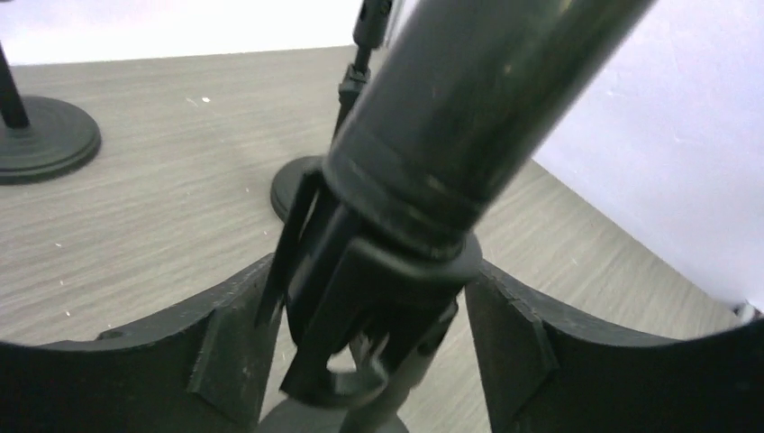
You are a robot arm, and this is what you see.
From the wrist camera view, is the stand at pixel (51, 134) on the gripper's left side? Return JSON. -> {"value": true}
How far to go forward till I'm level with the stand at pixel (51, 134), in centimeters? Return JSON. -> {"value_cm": 19.5}
